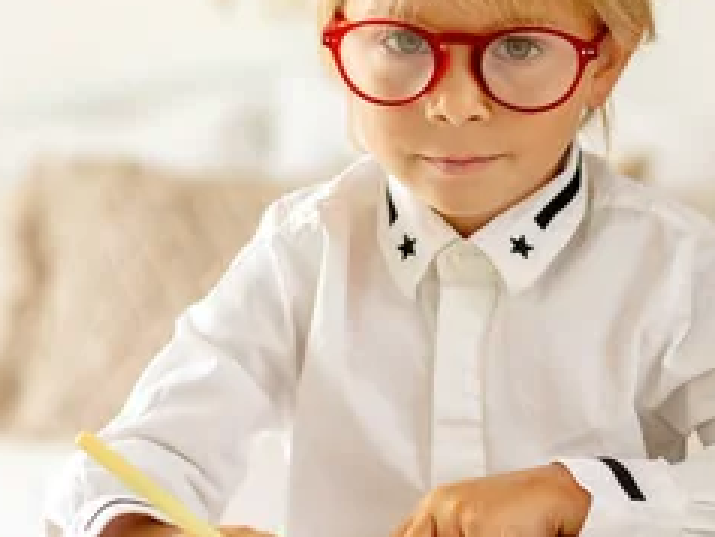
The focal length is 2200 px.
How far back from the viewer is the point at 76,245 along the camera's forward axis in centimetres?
296

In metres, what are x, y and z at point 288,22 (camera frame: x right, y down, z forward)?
(-0.11, -0.40, 3.56)

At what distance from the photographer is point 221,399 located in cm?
134

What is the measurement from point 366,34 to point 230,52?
233cm

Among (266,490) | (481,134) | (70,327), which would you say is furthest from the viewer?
(70,327)

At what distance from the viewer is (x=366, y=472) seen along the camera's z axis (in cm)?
139

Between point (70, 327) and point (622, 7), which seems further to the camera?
point (70, 327)

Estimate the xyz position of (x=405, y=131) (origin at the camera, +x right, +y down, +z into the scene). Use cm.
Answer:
(3, -8, 127)

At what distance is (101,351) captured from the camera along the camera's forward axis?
113 inches

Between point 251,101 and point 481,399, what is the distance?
2.08 m

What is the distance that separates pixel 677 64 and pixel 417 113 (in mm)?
2233

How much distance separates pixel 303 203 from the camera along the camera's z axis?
141 centimetres

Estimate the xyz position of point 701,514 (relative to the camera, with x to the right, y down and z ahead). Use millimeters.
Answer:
(190, 136, 1213)

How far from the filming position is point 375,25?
126 cm

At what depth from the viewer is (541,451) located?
1.36 meters

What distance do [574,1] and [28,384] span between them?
1793 millimetres

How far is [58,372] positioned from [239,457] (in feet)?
5.17

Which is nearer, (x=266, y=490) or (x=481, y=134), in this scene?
(x=481, y=134)

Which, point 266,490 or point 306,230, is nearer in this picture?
point 306,230

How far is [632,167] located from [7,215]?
855 mm

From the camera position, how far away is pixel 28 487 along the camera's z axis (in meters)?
2.69

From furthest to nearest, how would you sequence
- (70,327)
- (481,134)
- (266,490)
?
(70,327)
(266,490)
(481,134)

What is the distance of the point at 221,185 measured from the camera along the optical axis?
2959 millimetres
